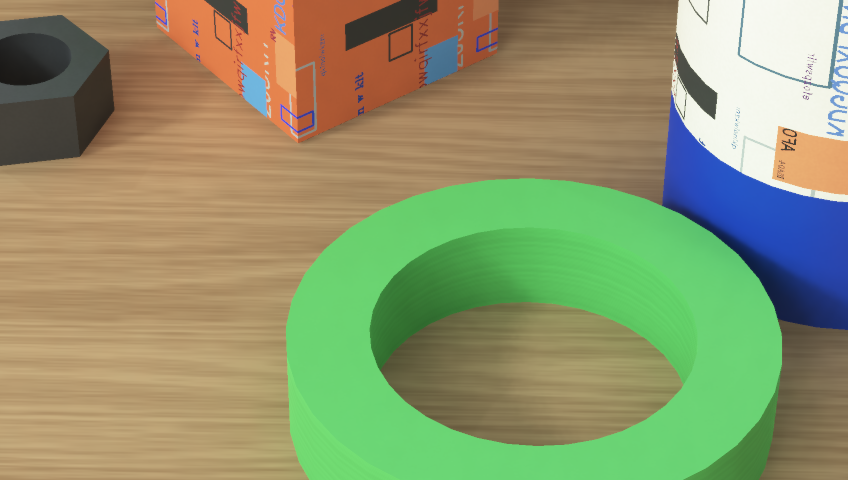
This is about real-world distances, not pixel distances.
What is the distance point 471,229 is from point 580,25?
129 millimetres

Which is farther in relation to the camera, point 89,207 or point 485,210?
point 89,207

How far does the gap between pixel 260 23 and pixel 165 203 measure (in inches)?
2.15

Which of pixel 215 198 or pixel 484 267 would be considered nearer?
pixel 484 267

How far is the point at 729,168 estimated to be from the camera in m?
0.593

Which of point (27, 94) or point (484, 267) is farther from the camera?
point (27, 94)

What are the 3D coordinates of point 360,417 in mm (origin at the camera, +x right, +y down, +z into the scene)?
(-14, 39, 547)

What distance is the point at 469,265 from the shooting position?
0.603 metres

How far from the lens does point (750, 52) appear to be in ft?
1.865

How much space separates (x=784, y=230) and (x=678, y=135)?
3.9 cm

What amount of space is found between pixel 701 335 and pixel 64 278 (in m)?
0.164

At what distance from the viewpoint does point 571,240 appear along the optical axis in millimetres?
599

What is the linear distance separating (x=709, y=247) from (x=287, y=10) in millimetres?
129

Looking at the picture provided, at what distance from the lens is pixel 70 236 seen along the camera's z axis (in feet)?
2.078

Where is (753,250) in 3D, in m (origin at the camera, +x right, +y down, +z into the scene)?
(0.081, 0.003, 0.601)

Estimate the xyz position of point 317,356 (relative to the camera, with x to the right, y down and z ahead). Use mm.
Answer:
(-24, 27, 562)

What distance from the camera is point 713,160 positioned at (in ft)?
1.957

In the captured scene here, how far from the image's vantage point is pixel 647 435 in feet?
1.781

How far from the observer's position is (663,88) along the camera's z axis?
0.684 metres

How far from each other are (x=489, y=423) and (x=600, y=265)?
0.166 ft

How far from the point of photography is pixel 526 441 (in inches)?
22.66
